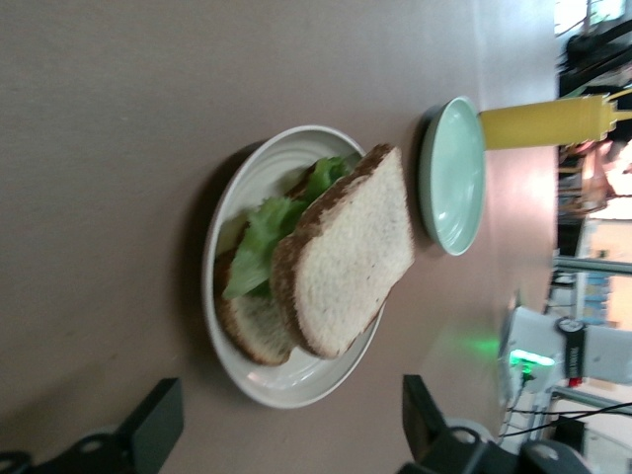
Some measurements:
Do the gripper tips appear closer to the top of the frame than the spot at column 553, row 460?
yes
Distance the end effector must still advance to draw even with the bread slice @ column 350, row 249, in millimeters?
82 mm
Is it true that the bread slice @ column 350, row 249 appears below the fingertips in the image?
no
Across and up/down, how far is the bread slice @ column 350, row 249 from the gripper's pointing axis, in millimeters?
right by 30 mm / up by 50 mm
